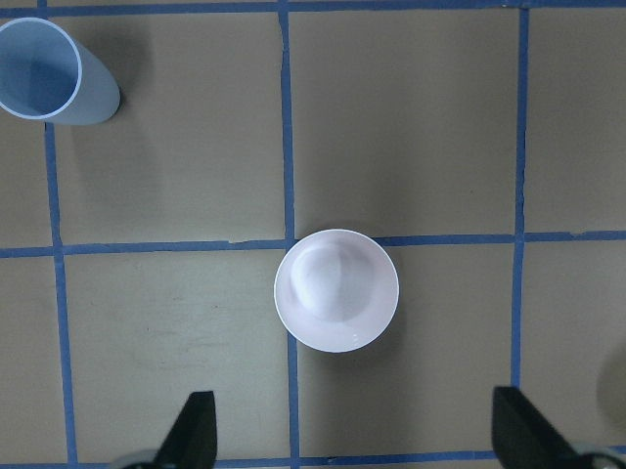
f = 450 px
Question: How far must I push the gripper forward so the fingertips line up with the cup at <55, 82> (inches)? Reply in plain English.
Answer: To be level with the cup at <55, 82>, the gripper must still advance 11.8 inches.

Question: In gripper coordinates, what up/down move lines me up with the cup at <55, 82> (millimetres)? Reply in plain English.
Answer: For the arm to point straight at the cup at <55, 82>, its up/down shift in the gripper's frame is 175 millimetres up.

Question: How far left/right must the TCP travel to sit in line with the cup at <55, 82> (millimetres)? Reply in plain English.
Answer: Centering the tool tip on the cup at <55, 82> calls for a sideways translation of 269 millimetres to the left.

